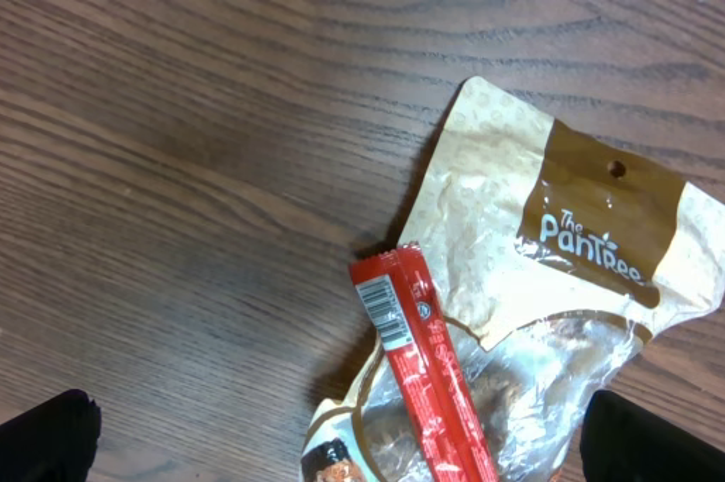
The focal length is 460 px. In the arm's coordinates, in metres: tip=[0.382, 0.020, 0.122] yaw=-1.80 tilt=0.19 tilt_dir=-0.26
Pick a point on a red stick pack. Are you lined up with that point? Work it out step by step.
Red stick pack: pixel (391, 276)
Where the gripper would land: (329, 256)
Error right in the picture ≈ 0.028 m
Error up in the picture ≈ -0.005 m
Picture right, in the arm's axes = (cos(yaw), sin(yaw)) = (cos(-1.80), sin(-1.80)) = (-0.227, -0.974)
Picture up, in the arm's axes = (-sin(yaw), cos(yaw)) = (0.974, -0.227)
Move = error right · picture right + error up · picture up = 0.028 · (-0.227, -0.974) + (-0.005) · (0.974, -0.227) = (-0.011, -0.026) m
New position = tip + move = (0.382, 0.020) + (-0.011, -0.026) = (0.371, -0.006) m
Distance to move = √((-0.011)² + (-0.026)²) = 0.028 m
Lined up (within 0.02 m)? 0.028 ≥ 0.02, so no
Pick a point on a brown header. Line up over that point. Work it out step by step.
Brown header: pixel (601, 206)
Where the gripper would land: (329, 256)
Error right in the picture ≈ 0.116 m
Error up in the picture ≈ 0.027 m
Picture right, in the arm's axes = (cos(yaw), sin(yaw)) = (cos(-1.80), sin(-1.80)) = (-0.227, -0.974)
Picture up, in the arm's axes = (-sin(yaw), cos(yaw)) = (0.974, -0.227)
Move = error right · picture right + error up · picture up = 0.116 · (-0.227, -0.974) + 0.027 · (0.974, -0.227) = (0.000, -0.119) m
New position = tip + move = (0.382, 0.020) + (0.000, -0.119) = (0.382, -0.099) m
Distance to move = √(0.000² + (-0.119)²) = 0.119 m
Lined up to begin with (within 0.02 m)? 0.119 ≥ 0.02, so no
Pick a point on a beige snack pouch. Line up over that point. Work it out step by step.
Beige snack pouch: pixel (579, 245)
Where the gripper would land: (329, 256)
Error right in the picture ≈ 0.105 m
Error up in the picture ≈ 0.012 m
Picture right, in the arm's axes = (cos(yaw), sin(yaw)) = (cos(-1.80), sin(-1.80)) = (-0.227, -0.974)
Picture up, in the arm's axes = (-sin(yaw), cos(yaw)) = (0.974, -0.227)
Move = error right · picture right + error up · picture up = 0.105 · (-0.227, -0.974) + 0.012 · (0.974, -0.227) = (-0.012, -0.105) m
New position = tip + move = (0.382, 0.020) + (-0.012, -0.105) = (0.370, -0.085) m
Distance to move = √((-0.012)² + (-0.105)²) = 0.106 m
Lined up to begin with (within 0.02 m)? 0.106 ≥ 0.02, so no
